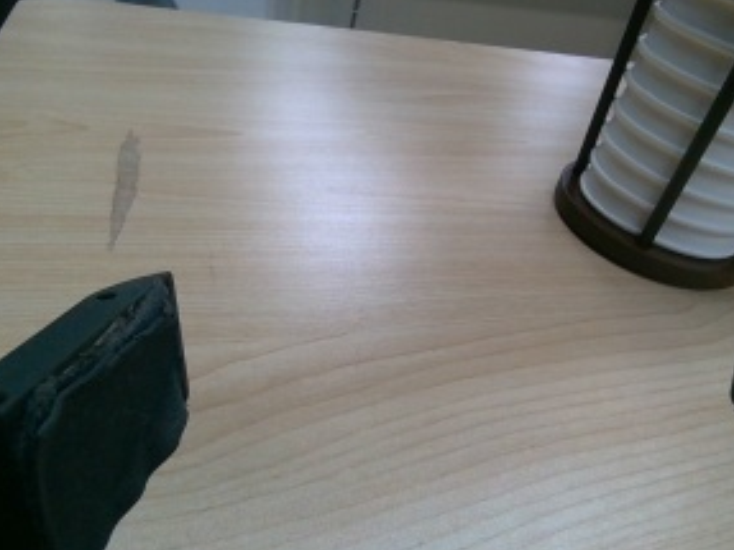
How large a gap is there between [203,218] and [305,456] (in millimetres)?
117

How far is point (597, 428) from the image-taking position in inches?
7.09

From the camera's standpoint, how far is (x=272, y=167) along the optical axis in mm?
274

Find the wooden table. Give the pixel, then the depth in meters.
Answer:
(372, 234), 0.244 meters

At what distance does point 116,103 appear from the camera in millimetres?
297

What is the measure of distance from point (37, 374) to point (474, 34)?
175.5 centimetres

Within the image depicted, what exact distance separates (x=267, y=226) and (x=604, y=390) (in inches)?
5.82

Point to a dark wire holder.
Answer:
(640,251)

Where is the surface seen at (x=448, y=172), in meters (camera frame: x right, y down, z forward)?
(0.044, -0.055, 0.298)

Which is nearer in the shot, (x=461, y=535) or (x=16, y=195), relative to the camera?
(x=461, y=535)

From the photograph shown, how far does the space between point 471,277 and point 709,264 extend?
118 millimetres

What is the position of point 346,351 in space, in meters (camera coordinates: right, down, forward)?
(-0.007, 0.026, 0.191)

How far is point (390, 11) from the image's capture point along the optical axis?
1.515 metres

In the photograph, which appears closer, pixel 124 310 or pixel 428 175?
pixel 124 310

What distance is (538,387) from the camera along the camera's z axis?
0.190 m

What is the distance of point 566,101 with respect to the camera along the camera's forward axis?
1.352ft

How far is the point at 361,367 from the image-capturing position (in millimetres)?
187

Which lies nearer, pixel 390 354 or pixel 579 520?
pixel 579 520

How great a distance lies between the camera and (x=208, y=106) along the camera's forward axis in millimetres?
311
